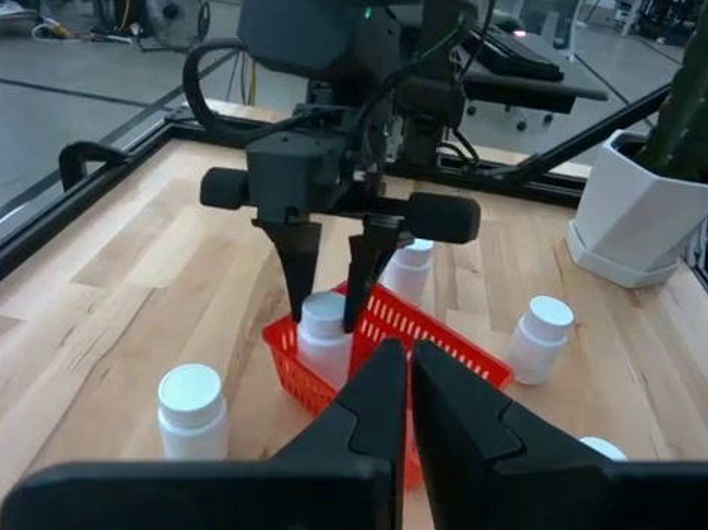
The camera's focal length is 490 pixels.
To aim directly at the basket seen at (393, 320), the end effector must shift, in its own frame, down.
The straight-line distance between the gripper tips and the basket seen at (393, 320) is 295 mm.
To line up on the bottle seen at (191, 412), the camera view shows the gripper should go down.
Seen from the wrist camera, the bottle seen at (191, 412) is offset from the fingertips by 109 mm left.
